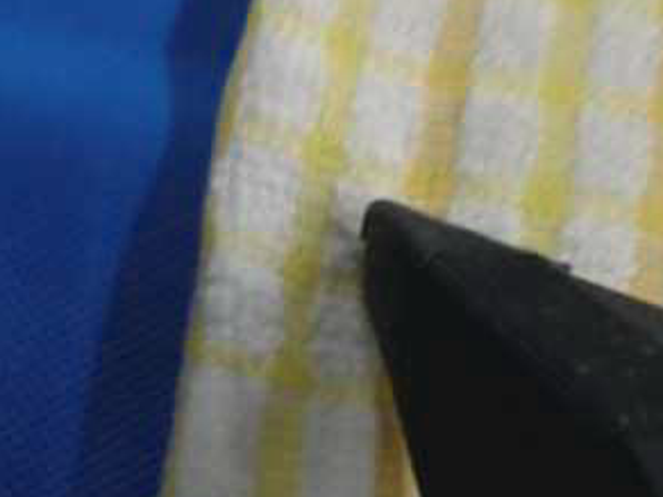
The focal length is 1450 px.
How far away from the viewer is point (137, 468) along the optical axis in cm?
15.7

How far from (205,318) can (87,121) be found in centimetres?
2.7

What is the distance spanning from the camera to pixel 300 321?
15.7 centimetres

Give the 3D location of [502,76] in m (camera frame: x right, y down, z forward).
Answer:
(0.020, -0.020, 0.173)

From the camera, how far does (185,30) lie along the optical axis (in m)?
0.17

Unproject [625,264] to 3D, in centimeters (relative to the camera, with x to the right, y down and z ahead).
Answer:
(3.4, 0.2, 17.4)

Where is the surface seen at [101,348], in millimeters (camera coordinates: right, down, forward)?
(-25, 11, 158)

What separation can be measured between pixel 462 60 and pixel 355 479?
0.165ft

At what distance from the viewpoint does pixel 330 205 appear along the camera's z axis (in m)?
0.16

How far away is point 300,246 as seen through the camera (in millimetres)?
158

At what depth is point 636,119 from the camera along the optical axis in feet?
0.58

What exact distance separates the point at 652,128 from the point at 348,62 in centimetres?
3.8

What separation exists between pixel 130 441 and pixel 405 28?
0.06m

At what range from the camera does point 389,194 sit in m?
0.17

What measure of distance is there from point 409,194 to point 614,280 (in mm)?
27

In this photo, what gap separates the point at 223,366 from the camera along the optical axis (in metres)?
0.15

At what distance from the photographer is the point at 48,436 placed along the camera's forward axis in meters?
0.15

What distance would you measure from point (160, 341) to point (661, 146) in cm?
6.4
